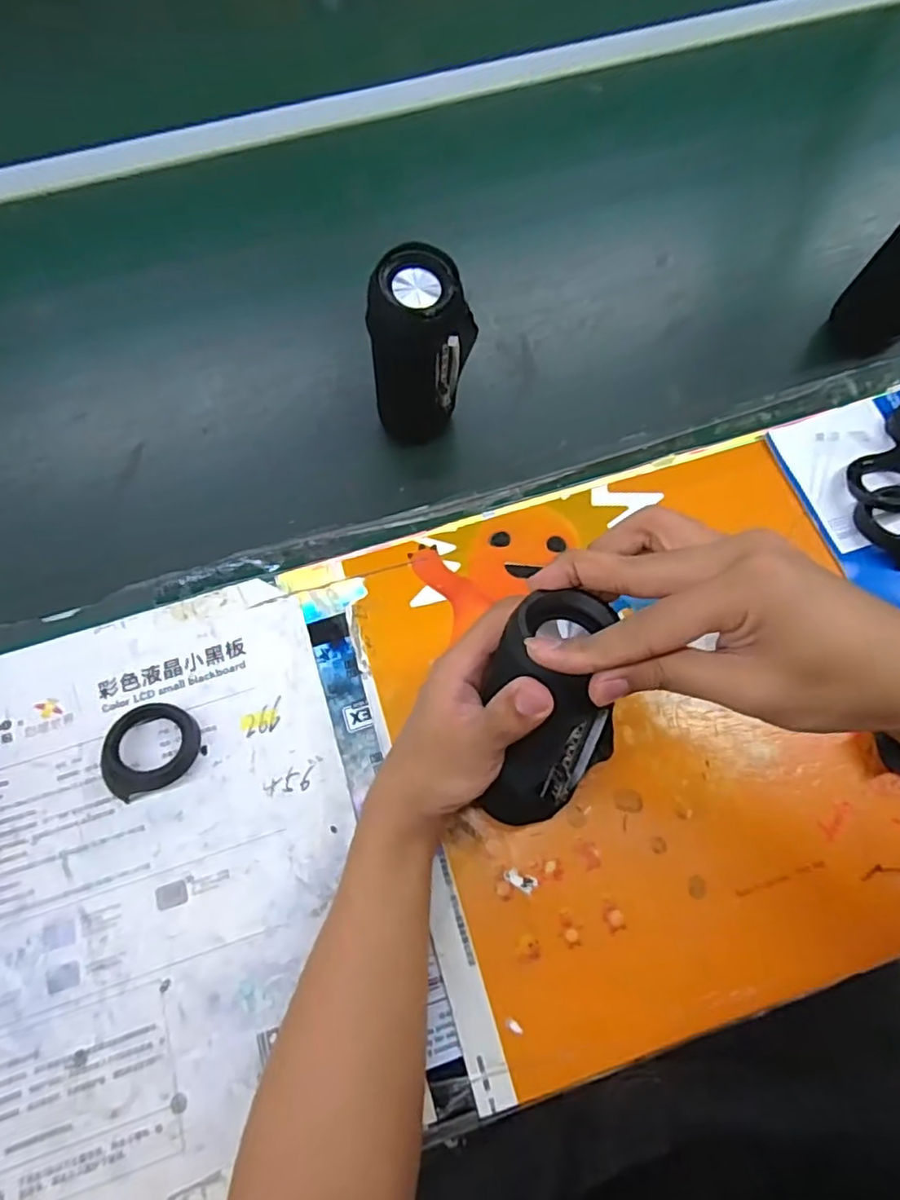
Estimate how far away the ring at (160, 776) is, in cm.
41.8
